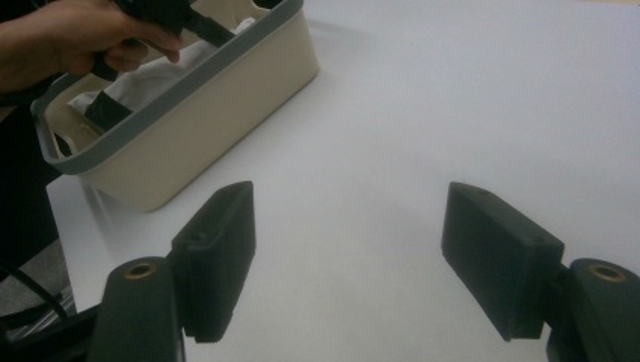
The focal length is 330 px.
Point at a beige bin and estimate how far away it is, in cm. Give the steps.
Pixel: (139, 162)
Edge pixels: (59, 169), (308, 33)
Apparent span = √((308 - 59)² + (169 - 33)²) = 284 px
True span ≈ 24.4 cm
Distance = focal length × true span / apparent span = 330 × 24.4 / 284 = 28.4 cm
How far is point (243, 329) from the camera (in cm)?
21.2
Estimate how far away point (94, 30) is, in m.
0.293
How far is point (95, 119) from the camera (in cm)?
35.0
